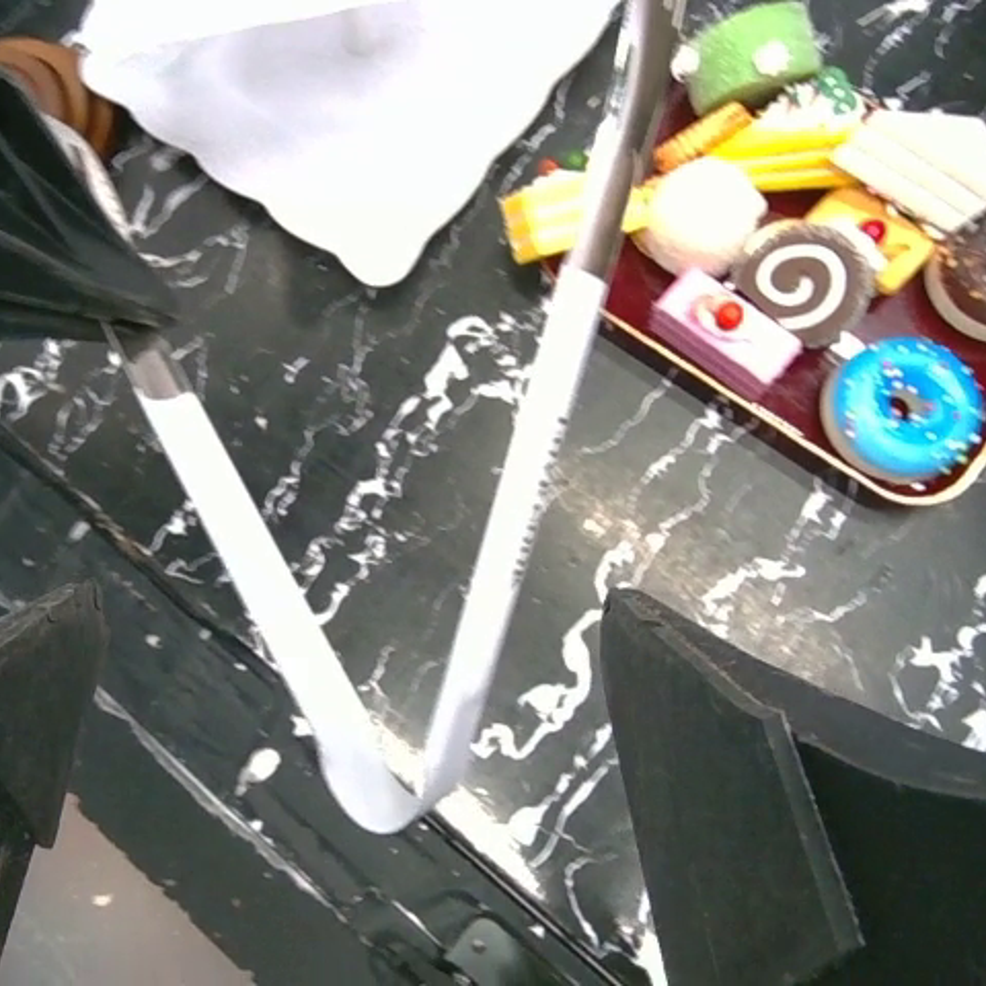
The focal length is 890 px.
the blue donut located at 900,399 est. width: 68 mm
